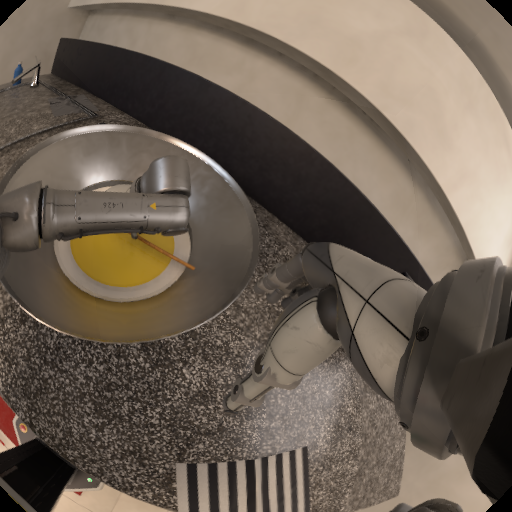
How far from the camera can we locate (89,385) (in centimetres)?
27.3

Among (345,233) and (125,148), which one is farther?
(345,233)

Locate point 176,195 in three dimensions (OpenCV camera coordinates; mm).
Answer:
(-132, -100, 317)

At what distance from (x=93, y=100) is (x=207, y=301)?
160.9cm

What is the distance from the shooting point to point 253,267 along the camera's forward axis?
522 mm

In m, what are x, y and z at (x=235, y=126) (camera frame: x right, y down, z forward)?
(-0.099, -0.626, 0.865)

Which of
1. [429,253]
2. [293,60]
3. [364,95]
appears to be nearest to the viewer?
[364,95]

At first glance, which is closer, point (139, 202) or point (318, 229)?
point (139, 202)

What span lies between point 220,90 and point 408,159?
1.271 meters

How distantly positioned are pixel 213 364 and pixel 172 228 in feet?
1.176

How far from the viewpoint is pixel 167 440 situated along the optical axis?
29.2 cm

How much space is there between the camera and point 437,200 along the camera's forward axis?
111.6cm

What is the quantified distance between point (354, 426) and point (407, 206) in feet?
4.803

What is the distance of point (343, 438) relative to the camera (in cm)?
49.4

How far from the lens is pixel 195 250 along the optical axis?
63.8 cm

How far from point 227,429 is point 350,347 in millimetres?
512

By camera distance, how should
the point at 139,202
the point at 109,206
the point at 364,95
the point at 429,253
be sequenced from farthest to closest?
1. the point at 429,253
2. the point at 364,95
3. the point at 139,202
4. the point at 109,206

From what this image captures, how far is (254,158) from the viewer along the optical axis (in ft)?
3.085

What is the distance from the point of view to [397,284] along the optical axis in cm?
6.0

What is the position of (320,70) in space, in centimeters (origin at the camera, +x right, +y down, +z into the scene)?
(34.8, -100.2, 76.2)

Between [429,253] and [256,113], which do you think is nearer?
[256,113]

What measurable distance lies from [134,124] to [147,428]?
138.8 cm

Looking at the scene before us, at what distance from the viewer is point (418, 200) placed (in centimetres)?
118.5
